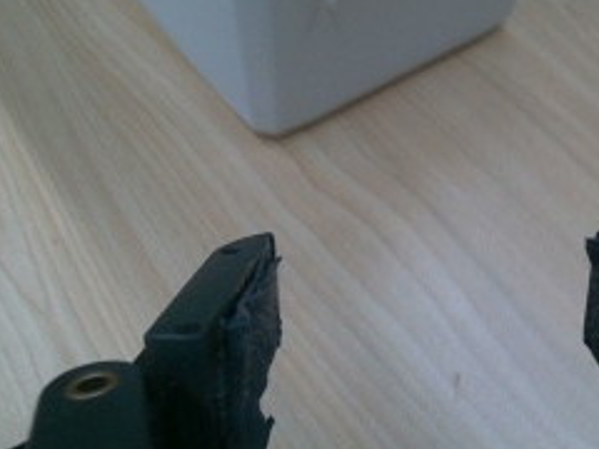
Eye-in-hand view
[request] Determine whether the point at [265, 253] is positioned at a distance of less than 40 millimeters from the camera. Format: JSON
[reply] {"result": false}
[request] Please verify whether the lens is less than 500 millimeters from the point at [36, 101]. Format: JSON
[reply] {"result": true}
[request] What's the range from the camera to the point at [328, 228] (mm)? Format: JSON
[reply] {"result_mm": 218}
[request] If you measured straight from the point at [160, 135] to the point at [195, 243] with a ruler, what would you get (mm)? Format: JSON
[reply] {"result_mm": 55}
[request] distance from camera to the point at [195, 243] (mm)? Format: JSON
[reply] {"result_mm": 215}
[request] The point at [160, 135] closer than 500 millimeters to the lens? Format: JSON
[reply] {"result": true}
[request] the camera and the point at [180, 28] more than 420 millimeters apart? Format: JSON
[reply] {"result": false}
